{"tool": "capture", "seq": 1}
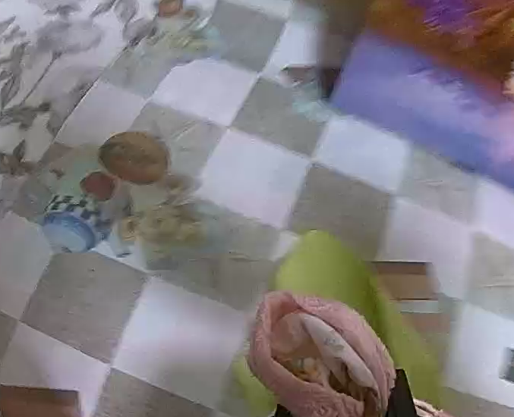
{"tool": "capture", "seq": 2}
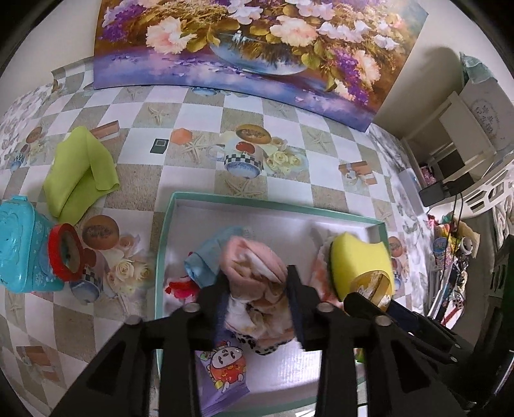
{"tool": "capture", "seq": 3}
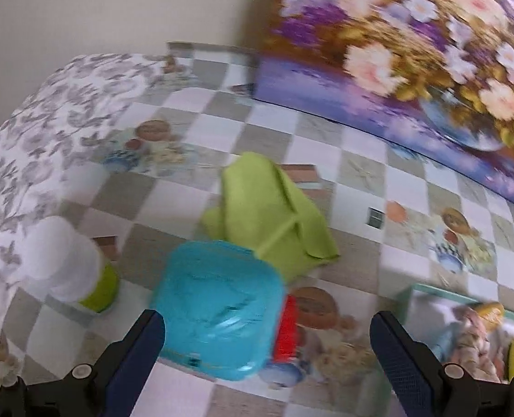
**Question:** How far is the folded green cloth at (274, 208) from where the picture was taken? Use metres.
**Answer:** The folded green cloth at (274, 208) sits about 0.291 m away.

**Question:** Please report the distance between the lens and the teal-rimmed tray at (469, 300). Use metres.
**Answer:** It's roughly 0.226 m from the lens.

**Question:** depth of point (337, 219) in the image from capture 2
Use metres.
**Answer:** The depth is 0.244 m.

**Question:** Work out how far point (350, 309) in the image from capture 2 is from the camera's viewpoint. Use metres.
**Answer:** I'd estimate 0.131 m.

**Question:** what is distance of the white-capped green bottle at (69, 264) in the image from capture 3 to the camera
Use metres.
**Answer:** 0.158 m, roughly.

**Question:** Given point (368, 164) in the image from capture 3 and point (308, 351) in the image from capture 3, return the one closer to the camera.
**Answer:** Point (308, 351) in the image from capture 3 is nearer the lens.

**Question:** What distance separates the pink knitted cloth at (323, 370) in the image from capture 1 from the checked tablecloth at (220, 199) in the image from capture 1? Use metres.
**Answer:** Just about 0.212 m.

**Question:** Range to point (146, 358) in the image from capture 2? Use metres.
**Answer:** 0.054 m.

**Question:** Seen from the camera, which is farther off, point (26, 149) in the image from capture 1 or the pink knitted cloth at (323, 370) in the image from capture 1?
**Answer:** Looks like point (26, 149) in the image from capture 1.

